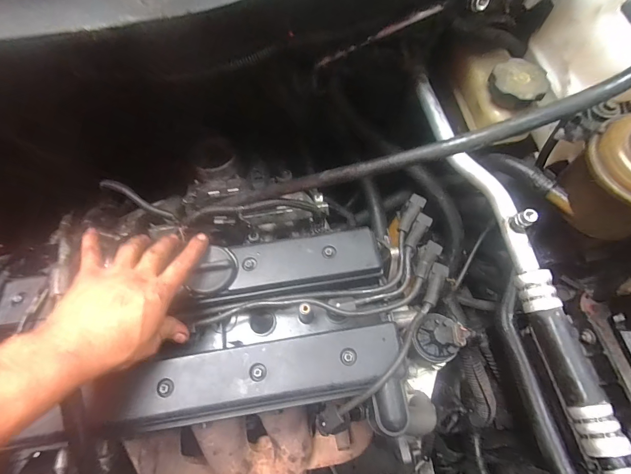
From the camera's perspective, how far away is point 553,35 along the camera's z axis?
0.368 m

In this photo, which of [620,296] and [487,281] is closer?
[620,296]

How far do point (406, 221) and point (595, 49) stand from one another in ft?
0.805

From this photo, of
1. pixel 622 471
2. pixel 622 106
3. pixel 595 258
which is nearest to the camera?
pixel 622 471

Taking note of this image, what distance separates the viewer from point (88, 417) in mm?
308

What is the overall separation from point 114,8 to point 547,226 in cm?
50.0

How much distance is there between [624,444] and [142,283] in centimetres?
40.5

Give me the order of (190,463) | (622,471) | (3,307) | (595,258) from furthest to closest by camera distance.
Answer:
(190,463) > (595,258) > (3,307) > (622,471)

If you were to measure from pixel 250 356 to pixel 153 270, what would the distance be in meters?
0.133

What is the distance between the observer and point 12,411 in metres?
0.223

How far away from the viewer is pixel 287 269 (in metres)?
0.384

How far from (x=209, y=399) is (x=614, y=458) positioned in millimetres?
332

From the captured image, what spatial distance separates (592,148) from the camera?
29.2 centimetres

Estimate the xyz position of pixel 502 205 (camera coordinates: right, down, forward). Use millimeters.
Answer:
(179, -30, 322)

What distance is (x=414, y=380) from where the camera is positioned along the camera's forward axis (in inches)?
18.27

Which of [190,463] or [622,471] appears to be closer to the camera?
[622,471]

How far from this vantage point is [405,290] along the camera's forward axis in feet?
1.290

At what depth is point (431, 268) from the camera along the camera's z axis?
1.311 ft

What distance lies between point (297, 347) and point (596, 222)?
31.2cm

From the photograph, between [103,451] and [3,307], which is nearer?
[3,307]

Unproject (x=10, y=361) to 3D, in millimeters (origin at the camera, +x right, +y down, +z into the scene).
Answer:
(-214, 87, 236)

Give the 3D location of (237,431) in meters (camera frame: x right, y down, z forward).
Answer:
(-0.104, 0.259, 0.449)

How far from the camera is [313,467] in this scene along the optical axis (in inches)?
19.22
